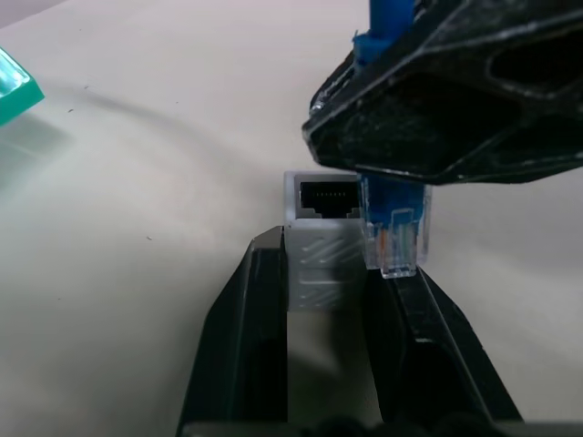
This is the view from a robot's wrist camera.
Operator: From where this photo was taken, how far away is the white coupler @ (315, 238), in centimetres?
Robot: It's roughly 7.9 centimetres from the lens.
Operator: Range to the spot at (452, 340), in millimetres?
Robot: I'd say 60 millimetres.
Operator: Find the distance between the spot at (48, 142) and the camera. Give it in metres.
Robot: 0.132 metres from the camera.
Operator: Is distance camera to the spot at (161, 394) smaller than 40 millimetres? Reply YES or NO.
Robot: NO
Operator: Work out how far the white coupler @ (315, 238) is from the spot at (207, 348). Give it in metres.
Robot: Best guess: 0.032 metres.
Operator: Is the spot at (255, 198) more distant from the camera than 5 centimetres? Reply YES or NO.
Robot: YES
